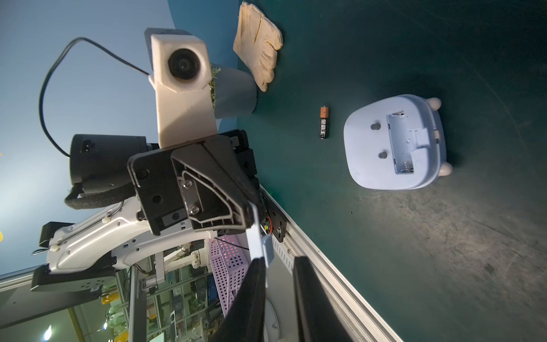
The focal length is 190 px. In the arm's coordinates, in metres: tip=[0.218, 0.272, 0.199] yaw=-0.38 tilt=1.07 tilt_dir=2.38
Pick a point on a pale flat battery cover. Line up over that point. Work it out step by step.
Pale flat battery cover: at (257, 236)
Spot straight below the gripper: (447, 203)
Offset right in the picture ≈ -0.025 m
Offset up in the picture ≈ 0.006 m (measured in the arm's xy plane; from this camera angle, the point appears below the landing spot)
Picture right, in the arm's axes = (cos(yaw), sin(yaw)) = (cos(-0.38), sin(-0.38)) = (0.929, -0.371)
Picture up, in the arm's axes = (-sin(yaw), cos(yaw)) = (0.371, 0.929)
Move = offset right * picture right + offset up * picture up = -0.025 * (0.929, -0.371) + 0.006 * (0.371, 0.929) = (-0.021, 0.015) m
New position = tip + move = (0.218, 0.272) + (-0.021, 0.015) = (0.197, 0.287) m
Distance to move = sqrt((-0.021)^2 + 0.015^2) = 0.026 m
Lined up to begin with (within 0.02 m)? 0.026 >= 0.02, so no
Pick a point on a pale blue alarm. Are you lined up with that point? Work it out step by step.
Pale blue alarm: at (375, 142)
Spot straight below the gripper: (447, 203)
Offset right in the picture ≈ -0.053 m
Offset up in the picture ≈ 0.054 m
Picture right, in the arm's axes = (cos(yaw), sin(yaw)) = (cos(-0.38), sin(-0.38)) = (0.929, -0.371)
Picture up, in the arm's axes = (-sin(yaw), cos(yaw)) = (0.371, 0.929)
Move = offset right * picture right + offset up * picture up = -0.053 * (0.929, -0.371) + 0.054 * (0.371, 0.929) = (-0.029, 0.070) m
New position = tip + move = (0.218, 0.272) + (-0.029, 0.070) = (0.189, 0.342) m
Distance to move = sqrt((-0.029)^2 + 0.070^2) = 0.076 m
Lined up (within 0.02 m)? 0.076 >= 0.02, so no
